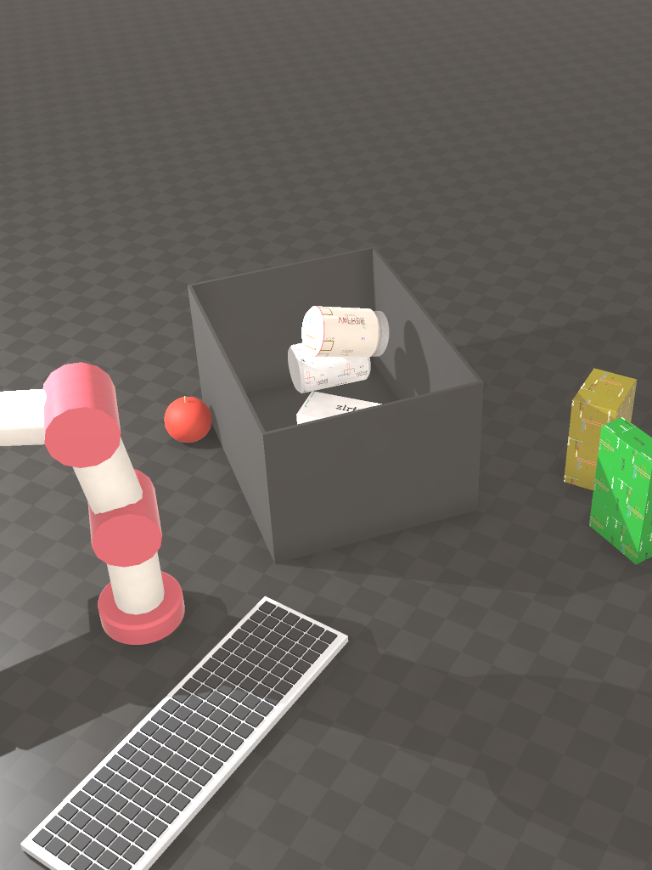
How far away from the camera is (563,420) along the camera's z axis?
181.2 cm

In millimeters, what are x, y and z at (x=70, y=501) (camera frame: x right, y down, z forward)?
(-373, 97, 1708)

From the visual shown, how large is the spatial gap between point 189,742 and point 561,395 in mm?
856

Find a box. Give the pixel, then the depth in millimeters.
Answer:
(588, 418), 1611 millimeters

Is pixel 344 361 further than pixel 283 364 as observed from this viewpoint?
No

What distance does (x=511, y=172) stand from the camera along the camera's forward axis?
252.2 cm

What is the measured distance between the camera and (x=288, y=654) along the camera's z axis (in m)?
1.433

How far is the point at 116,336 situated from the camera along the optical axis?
2.061 metres

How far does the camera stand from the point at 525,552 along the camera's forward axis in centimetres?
158.3

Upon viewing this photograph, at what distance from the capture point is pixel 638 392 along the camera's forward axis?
1.863 metres

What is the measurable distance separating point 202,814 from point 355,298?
88.1 cm

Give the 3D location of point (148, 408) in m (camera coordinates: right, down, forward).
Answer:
(-0.287, -0.043, 1.886)

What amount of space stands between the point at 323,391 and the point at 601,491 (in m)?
0.520

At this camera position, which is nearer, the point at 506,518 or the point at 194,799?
the point at 194,799

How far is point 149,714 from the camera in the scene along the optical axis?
4.501 feet

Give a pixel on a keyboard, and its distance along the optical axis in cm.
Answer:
(187, 744), 133.2 cm

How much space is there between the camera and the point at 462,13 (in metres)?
3.369

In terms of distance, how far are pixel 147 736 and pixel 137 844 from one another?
0.143 m

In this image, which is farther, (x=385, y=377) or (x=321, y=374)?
(x=385, y=377)
